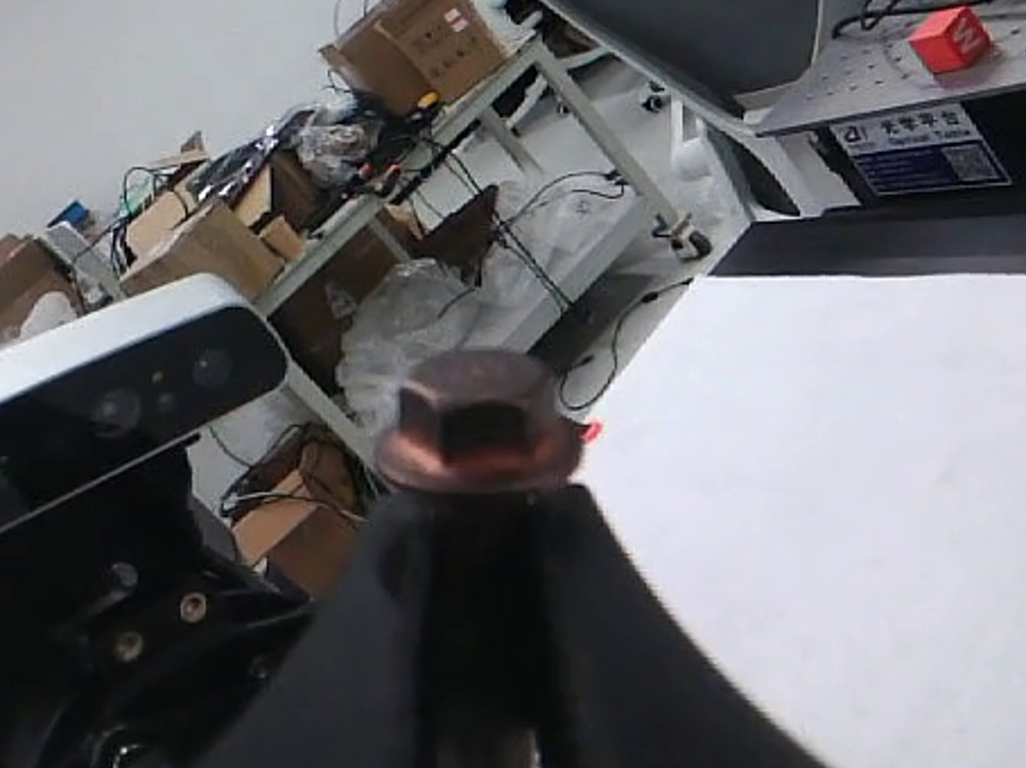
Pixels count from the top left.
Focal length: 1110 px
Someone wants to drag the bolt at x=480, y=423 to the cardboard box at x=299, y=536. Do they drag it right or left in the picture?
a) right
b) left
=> b
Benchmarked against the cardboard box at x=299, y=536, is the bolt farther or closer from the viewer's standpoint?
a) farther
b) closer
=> b
